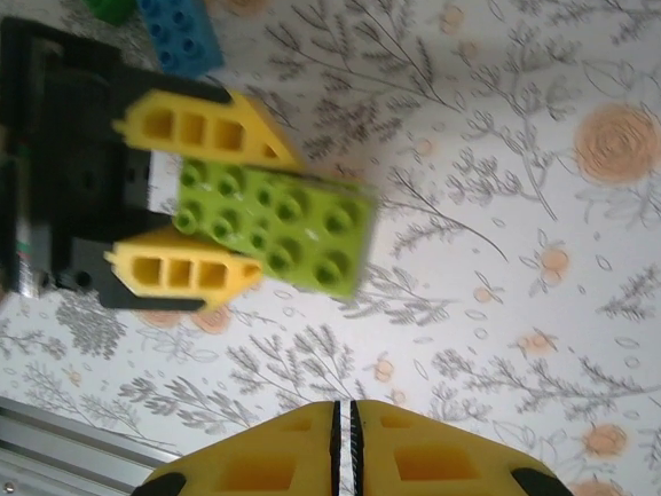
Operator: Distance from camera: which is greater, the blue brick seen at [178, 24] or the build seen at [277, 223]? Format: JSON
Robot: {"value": "blue brick"}
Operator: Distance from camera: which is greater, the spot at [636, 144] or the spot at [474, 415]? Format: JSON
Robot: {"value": "spot at [474, 415]"}
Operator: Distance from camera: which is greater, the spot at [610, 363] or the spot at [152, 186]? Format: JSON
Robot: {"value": "spot at [152, 186]"}
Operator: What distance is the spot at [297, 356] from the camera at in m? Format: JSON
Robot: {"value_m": 0.288}
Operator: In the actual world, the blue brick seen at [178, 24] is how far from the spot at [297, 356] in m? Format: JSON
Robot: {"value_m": 0.208}
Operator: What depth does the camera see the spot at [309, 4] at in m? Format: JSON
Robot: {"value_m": 0.252}
